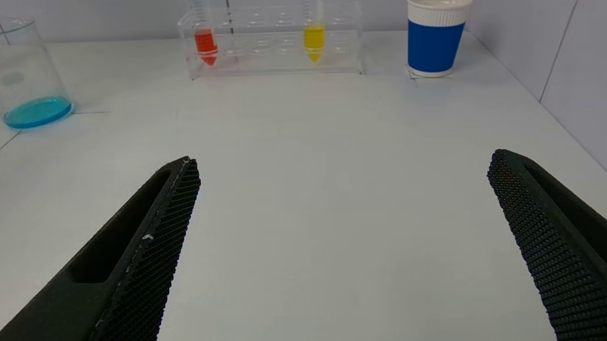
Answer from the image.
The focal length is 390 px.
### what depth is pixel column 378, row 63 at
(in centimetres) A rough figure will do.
Roughly 55 centimetres.

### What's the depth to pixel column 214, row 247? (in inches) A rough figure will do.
Roughly 11 inches.

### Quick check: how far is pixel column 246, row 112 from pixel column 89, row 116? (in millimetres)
Roughly 187 millimetres.

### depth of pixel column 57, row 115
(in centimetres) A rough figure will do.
Roughly 46 centimetres.

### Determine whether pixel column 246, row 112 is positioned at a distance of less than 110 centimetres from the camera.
Yep.

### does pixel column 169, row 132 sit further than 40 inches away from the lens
Nope.

